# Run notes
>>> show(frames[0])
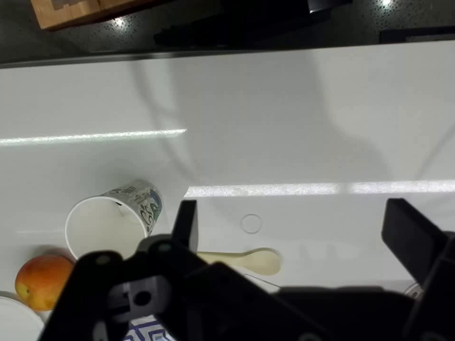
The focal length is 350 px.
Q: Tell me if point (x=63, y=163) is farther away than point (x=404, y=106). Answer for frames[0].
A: yes
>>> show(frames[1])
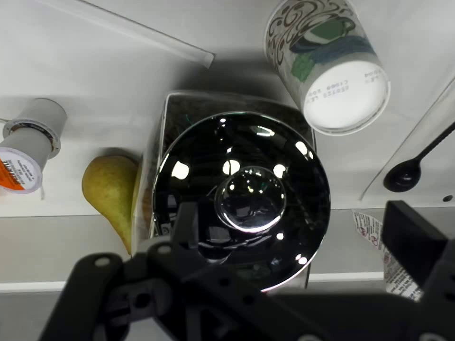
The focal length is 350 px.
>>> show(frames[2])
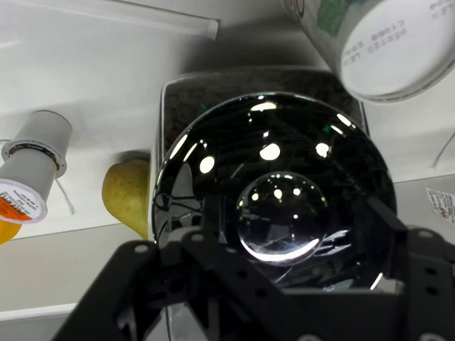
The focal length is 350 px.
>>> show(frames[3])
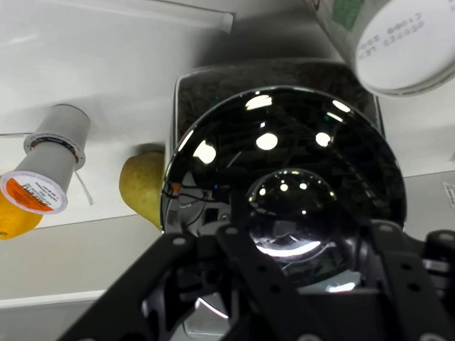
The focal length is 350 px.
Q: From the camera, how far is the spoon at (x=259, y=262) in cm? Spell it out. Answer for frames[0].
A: forty-seven centimetres
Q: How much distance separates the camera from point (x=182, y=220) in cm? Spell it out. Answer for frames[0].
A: thirteen centimetres
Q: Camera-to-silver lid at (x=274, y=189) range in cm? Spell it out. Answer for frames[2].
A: eighteen centimetres
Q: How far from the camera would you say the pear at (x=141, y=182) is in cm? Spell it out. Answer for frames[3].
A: thirty-three centimetres
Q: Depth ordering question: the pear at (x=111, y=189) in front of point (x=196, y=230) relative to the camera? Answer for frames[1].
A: no
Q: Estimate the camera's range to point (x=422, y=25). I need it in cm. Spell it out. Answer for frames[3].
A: sixteen centimetres
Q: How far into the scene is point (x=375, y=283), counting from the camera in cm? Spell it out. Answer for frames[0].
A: forty-seven centimetres
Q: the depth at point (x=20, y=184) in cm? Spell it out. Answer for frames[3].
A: twenty-seven centimetres
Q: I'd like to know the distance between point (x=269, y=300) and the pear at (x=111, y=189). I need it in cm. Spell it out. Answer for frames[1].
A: thirty-one centimetres
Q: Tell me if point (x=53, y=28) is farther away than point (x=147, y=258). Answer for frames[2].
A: yes
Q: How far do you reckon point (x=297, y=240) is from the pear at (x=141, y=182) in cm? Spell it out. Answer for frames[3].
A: twenty centimetres
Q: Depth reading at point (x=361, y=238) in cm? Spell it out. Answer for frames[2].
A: sixteen centimetres
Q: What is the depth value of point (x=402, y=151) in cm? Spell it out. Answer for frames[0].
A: forty-two centimetres
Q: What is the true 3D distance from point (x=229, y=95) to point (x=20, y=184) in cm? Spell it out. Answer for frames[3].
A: eighteen centimetres
